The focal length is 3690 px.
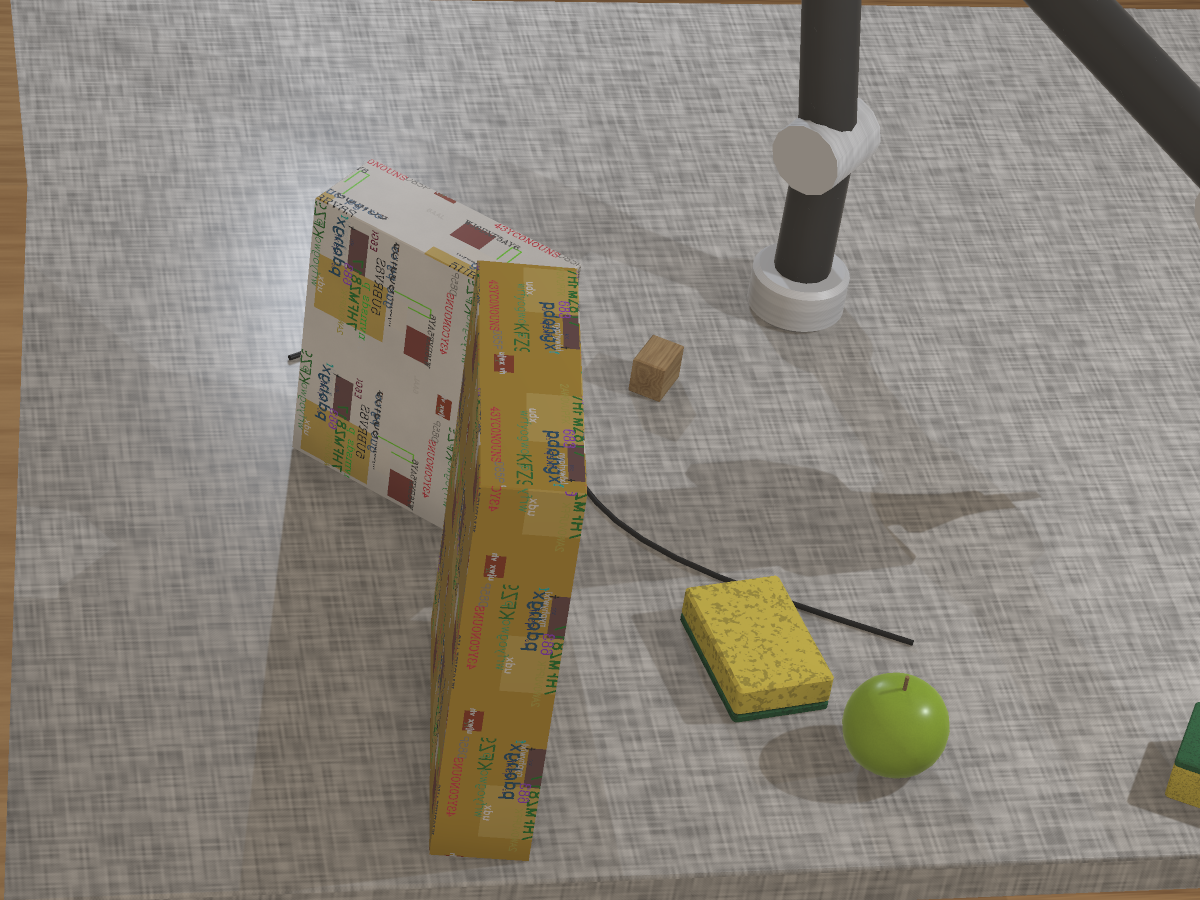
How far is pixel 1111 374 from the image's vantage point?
2565mm

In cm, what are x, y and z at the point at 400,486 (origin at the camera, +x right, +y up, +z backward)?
(-12.7, -2.3, -235.1)

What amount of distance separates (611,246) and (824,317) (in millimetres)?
167

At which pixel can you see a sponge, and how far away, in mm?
(756, 649), 2257 mm

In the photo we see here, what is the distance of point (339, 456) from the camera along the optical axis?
237.0cm

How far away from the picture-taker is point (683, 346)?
2483 millimetres

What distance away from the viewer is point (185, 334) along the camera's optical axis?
2471 mm

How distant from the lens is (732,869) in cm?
214.7

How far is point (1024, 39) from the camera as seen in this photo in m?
2.890

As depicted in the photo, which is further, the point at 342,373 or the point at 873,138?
the point at 873,138

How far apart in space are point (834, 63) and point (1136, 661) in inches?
17.44

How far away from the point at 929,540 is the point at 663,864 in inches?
14.25

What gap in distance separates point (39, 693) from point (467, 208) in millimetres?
396

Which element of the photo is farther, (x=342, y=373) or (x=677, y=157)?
(x=677, y=157)

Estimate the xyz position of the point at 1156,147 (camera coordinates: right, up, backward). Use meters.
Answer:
(0.422, 0.229, -2.795)

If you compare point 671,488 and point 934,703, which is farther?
point 671,488

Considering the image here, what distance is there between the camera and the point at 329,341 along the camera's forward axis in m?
2.323

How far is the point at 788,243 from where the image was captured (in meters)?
2.529
